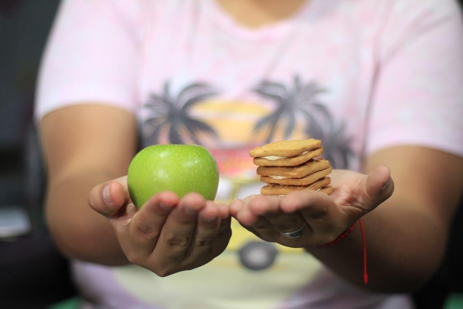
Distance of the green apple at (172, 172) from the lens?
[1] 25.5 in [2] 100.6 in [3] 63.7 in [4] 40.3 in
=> 1
